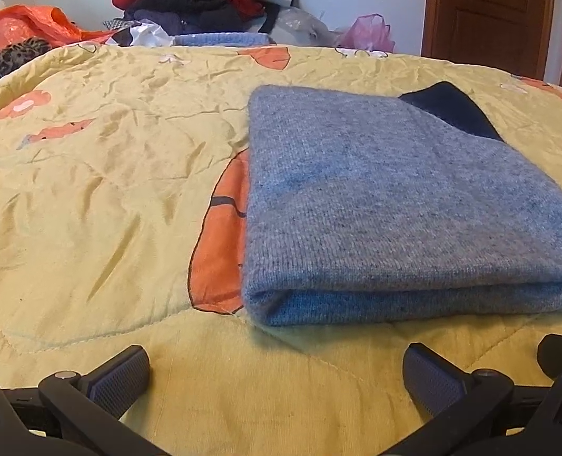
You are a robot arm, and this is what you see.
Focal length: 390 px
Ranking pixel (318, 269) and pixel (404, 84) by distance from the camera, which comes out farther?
Pixel (404, 84), by depth.
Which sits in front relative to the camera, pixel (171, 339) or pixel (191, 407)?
Pixel (191, 407), I think.
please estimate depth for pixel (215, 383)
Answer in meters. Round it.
0.14m, roughly.
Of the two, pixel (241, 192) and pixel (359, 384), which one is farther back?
Pixel (241, 192) is the more distant one.
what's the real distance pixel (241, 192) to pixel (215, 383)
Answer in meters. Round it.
Close to 0.14m.
